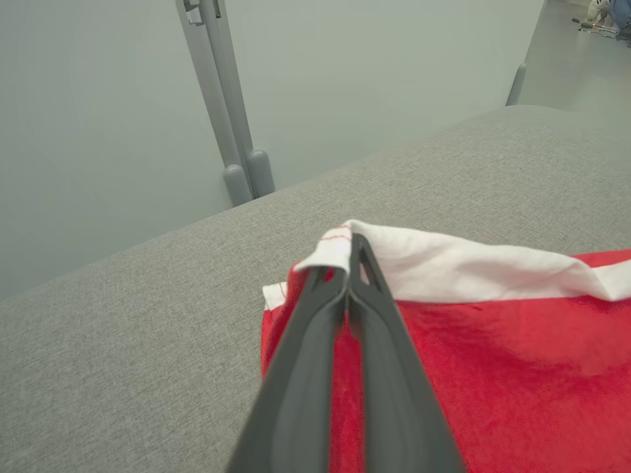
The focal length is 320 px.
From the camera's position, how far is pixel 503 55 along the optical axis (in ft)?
2.756

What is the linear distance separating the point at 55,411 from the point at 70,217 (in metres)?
0.392

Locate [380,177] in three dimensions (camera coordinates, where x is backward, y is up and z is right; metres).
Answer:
(-0.322, 0.060, 0.066)

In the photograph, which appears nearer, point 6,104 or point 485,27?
point 6,104

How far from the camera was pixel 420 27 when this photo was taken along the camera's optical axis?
634mm

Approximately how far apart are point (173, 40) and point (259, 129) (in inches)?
7.46

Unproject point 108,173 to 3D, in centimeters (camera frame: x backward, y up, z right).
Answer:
(-46.8, 9.1, -29.6)

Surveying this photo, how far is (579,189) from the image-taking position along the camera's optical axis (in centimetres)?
28.3

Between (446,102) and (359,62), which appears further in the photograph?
(446,102)

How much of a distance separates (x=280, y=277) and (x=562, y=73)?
219.2 centimetres

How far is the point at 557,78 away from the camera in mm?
1583

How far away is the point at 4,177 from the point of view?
0.405 m

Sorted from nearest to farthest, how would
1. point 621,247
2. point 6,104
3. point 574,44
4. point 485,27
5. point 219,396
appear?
1. point 219,396
2. point 621,247
3. point 6,104
4. point 485,27
5. point 574,44

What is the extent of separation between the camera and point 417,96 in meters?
0.746

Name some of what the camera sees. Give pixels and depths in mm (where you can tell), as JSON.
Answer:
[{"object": "garment", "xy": [541, 355]}, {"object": "grey post", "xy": [224, 98], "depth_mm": 505}]

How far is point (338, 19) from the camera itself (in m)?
0.531

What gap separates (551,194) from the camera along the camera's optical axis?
27.7 centimetres

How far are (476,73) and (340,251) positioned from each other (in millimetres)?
953
